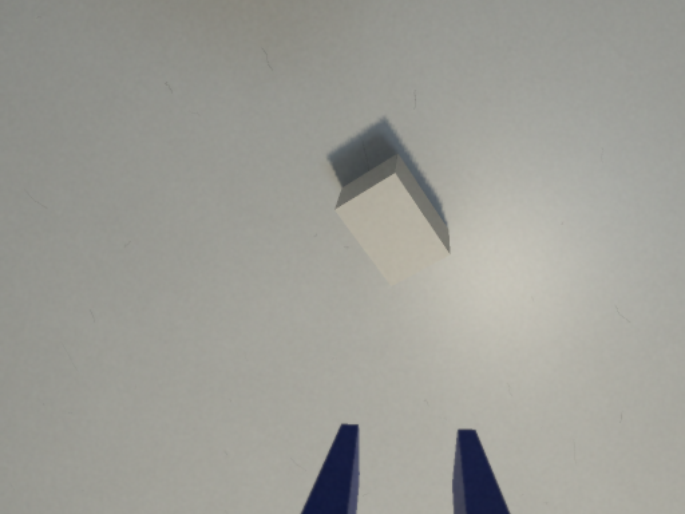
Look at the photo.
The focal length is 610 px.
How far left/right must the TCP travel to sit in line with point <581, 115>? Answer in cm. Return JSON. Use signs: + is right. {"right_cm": 6.3}
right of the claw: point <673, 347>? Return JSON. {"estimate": true}
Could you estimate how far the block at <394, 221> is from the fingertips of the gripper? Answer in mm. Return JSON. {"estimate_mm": 119}
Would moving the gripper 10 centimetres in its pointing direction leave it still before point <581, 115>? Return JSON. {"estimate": true}
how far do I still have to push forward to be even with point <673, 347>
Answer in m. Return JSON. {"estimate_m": 0.137}
